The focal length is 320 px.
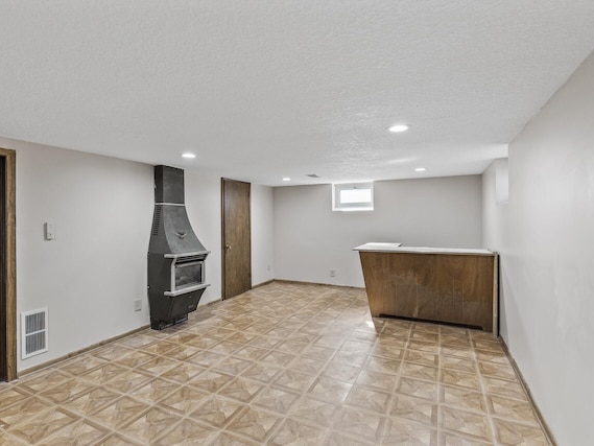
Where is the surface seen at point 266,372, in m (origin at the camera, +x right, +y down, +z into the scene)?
(-0.27, 1.30, 2.82)

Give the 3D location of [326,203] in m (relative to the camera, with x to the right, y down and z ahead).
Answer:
(0.56, -0.39, 6.34)

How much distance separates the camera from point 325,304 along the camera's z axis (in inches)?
200

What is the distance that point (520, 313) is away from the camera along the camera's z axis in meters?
2.70

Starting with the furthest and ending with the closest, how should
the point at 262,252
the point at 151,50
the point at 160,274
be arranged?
the point at 262,252
the point at 160,274
the point at 151,50

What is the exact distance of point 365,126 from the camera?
8.08ft

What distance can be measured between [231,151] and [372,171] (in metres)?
2.36

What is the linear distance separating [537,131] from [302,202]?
14.9ft

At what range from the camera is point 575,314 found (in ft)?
5.33

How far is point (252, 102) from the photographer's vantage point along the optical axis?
6.26 ft

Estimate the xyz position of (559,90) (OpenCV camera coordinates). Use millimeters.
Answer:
(1417, -719, 1823)

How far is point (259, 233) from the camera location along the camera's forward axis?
6.36 m

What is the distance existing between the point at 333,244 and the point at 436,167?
2.49 m

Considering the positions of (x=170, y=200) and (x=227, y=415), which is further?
(x=170, y=200)

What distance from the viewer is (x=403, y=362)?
3.04 metres

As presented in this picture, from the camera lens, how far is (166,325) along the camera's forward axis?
397 centimetres

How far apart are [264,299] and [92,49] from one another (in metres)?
4.56

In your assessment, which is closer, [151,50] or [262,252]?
[151,50]

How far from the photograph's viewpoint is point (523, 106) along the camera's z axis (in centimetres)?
207

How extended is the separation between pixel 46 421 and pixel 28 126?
6.79 ft

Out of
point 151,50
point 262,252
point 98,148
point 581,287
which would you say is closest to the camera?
point 151,50

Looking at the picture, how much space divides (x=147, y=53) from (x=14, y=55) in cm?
58

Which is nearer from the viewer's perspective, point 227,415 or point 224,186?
point 227,415
